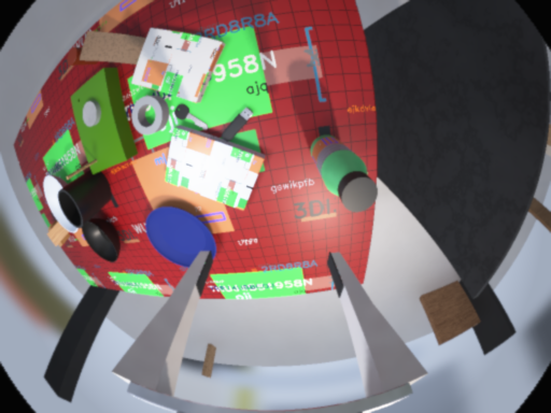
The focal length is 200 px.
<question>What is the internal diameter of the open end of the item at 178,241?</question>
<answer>136 mm</answer>
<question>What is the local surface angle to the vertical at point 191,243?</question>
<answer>90 deg</answer>
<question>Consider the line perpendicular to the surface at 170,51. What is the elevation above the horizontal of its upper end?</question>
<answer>90 deg</answer>
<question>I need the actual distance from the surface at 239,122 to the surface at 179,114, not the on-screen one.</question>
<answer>86 mm</answer>
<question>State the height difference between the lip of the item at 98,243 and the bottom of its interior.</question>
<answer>39 mm</answer>
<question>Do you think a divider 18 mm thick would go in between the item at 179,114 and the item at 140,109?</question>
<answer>no</answer>
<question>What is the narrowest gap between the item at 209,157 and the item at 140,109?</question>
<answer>20 mm</answer>
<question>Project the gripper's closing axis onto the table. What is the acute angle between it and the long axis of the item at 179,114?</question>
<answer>36 deg</answer>
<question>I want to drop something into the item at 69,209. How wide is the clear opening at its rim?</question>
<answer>71 mm</answer>
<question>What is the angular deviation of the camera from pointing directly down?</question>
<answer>31 deg</answer>
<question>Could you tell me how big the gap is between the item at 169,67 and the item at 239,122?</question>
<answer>50 mm</answer>
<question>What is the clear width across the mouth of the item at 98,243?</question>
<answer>114 mm</answer>
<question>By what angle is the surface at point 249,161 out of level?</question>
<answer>0 deg</answer>
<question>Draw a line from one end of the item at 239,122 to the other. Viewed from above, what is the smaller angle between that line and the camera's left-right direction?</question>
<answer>46 deg</answer>
